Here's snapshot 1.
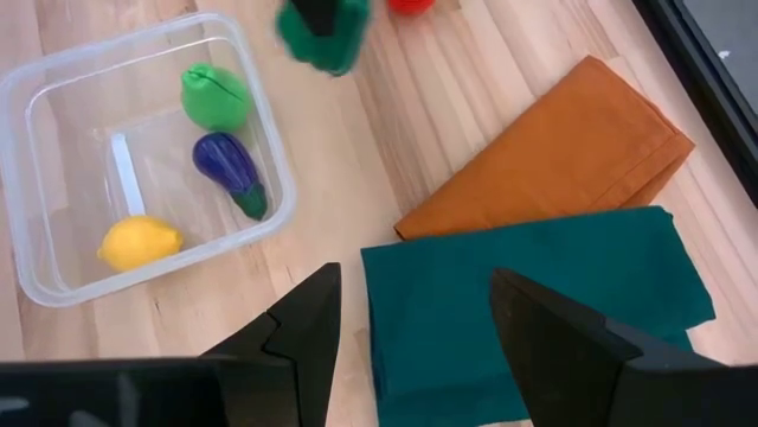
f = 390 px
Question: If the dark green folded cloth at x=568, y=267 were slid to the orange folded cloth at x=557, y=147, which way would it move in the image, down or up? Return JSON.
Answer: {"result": "up"}

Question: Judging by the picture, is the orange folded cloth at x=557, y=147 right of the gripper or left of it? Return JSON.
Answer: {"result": "right"}

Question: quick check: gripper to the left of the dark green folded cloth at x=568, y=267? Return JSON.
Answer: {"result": true}

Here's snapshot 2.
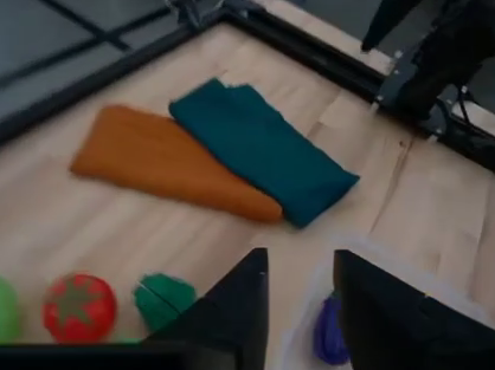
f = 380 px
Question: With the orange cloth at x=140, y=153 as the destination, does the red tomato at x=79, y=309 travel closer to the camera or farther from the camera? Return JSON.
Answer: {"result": "farther"}

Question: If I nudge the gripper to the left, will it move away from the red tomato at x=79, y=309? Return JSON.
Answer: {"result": false}

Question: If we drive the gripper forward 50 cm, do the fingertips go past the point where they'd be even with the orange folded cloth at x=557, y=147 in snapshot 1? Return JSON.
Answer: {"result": true}

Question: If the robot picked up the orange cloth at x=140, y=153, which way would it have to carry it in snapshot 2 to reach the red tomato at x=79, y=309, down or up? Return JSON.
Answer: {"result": "down"}

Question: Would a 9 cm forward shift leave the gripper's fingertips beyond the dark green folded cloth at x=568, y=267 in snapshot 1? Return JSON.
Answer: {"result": false}

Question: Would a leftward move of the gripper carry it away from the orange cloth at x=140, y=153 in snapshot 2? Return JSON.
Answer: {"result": false}

